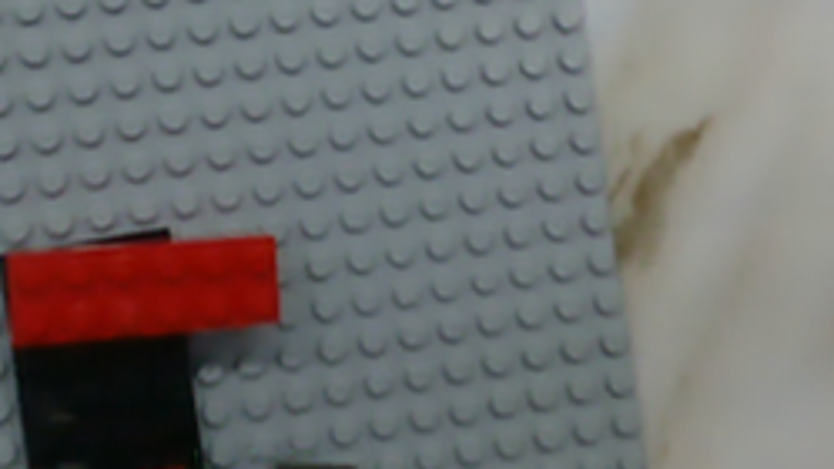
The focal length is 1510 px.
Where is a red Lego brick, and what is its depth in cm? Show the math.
Pixel: (142, 289)
Opposite edges: (6, 301), (277, 279)
Span in pixels = √((277 - 6)² + (301 - 279)²) = 272 px
True span ≈ 4.8 cm
Depth = focal length × true span / span in pixels = 1510 × 4.8 / 272 = 26.6 cm
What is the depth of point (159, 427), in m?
0.28
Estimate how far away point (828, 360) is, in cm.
30.8
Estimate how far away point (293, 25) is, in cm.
28.8
